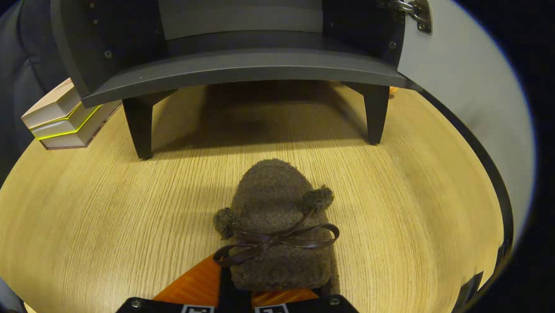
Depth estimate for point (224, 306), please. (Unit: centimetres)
6.6
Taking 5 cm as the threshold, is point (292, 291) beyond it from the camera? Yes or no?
Yes.
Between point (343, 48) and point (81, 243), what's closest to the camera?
point (81, 243)
